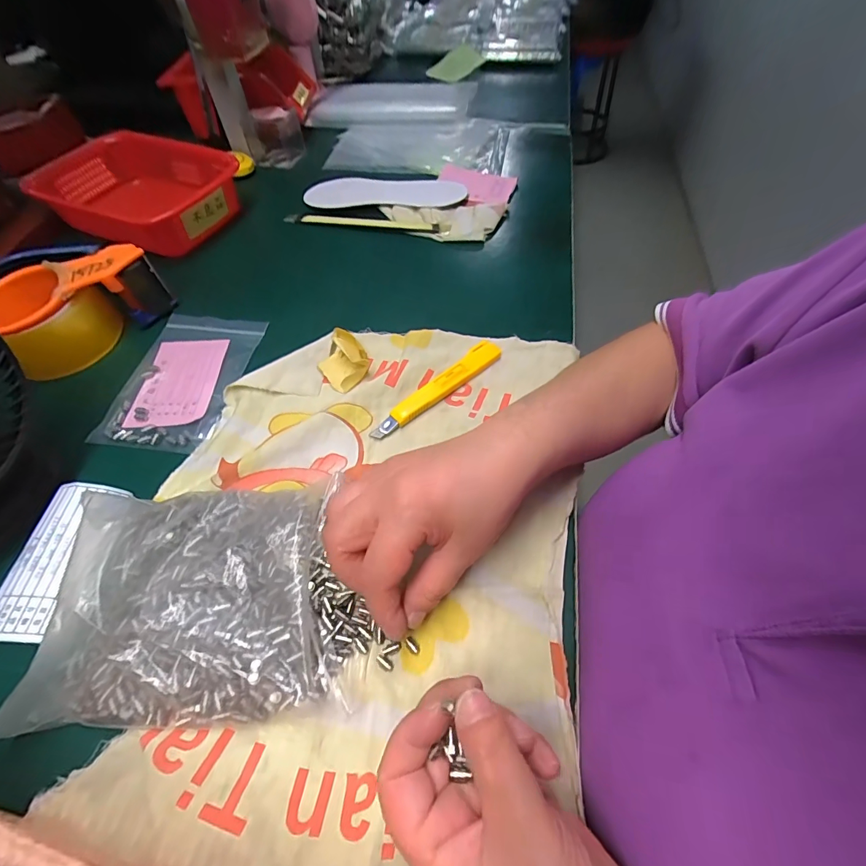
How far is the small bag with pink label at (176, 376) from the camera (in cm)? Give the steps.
Opposite edges: (86, 441), (267, 322)
True span across the line of sight ~ 19.2 cm
Span in pixels = sqrt((267 - 86)**2 + (441 - 322)**2) = 217 px
Focal length ~ 420 px
Depth = focal length * true span / span in pixels = 420 * 19.2 / 217 = 37.2 cm
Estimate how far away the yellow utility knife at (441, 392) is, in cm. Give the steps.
Opposite edges: (373, 438), (496, 345)
True span across the line of sight ~ 12.8 cm
Span in pixels = sqrt((496 - 373)**2 + (438 - 345)**2) = 154 px
Depth = focal length * true span / span in pixels = 420 * 12.8 / 154 = 34.9 cm
